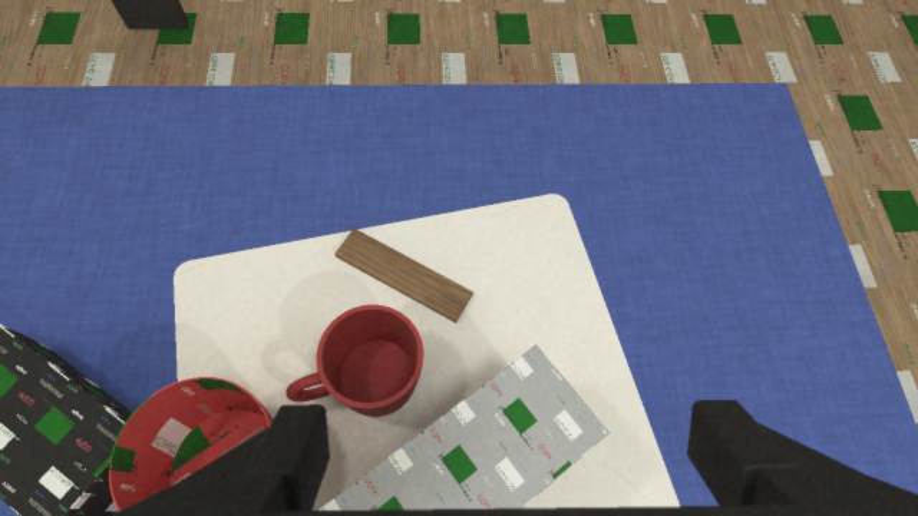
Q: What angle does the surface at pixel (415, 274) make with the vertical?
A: About 90°.
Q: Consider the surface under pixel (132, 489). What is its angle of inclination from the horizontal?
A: About 86°.
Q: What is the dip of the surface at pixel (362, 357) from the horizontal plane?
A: About 0°.
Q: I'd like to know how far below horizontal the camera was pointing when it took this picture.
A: About 64°.
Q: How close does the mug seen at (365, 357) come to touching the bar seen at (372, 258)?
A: About 45 millimeters.
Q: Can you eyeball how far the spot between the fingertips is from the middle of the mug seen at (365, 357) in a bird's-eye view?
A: About 130 millimeters.
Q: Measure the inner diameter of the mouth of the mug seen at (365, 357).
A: About 79 millimeters.
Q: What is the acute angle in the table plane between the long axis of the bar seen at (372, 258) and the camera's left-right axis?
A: About 29°.
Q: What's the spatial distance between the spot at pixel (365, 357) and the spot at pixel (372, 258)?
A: About 103 millimeters.
